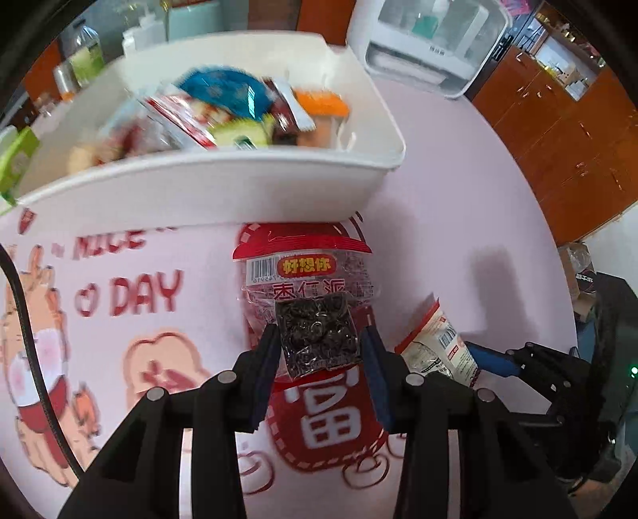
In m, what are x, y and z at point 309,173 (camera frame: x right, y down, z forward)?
(-0.004, -0.051, 0.122)

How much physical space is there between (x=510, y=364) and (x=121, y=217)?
12.51 inches

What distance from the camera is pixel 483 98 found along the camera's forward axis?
1272 millimetres

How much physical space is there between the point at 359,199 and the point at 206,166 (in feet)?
0.32

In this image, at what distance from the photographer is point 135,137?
0.13 metres

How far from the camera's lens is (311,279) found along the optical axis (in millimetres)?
134

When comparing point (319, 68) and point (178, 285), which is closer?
point (178, 285)

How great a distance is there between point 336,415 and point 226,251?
0.486 ft

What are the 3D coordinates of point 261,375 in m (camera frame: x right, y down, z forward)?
(-0.020, 0.039, 0.083)

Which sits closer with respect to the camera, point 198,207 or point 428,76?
point 198,207

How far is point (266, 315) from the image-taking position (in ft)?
0.43

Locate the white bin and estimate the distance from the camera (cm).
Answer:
(223, 191), 12.9 cm

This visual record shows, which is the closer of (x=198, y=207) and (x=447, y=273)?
(x=198, y=207)

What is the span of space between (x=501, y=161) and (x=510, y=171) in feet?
0.09

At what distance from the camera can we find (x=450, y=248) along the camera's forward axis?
226 millimetres

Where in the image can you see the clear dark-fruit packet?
[314,331]

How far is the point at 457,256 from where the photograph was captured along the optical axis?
8.86 inches

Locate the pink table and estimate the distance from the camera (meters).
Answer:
(458, 168), 0.281 meters

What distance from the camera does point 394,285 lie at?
0.20m

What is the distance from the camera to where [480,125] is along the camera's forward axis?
369 mm
